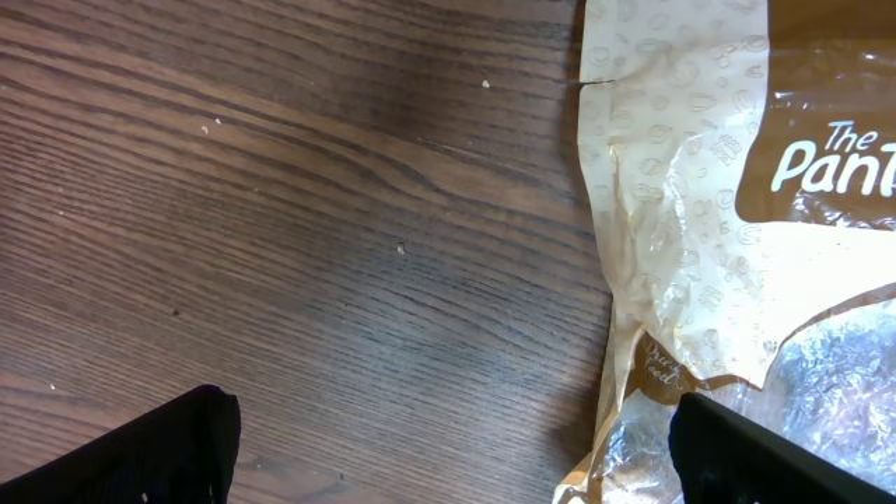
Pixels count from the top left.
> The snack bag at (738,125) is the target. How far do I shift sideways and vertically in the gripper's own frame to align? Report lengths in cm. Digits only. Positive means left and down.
(-7.2, -5.2)
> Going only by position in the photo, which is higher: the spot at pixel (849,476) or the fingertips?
the fingertips
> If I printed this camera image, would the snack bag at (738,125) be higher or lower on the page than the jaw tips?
higher
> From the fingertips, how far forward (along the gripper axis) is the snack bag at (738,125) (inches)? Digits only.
1.7
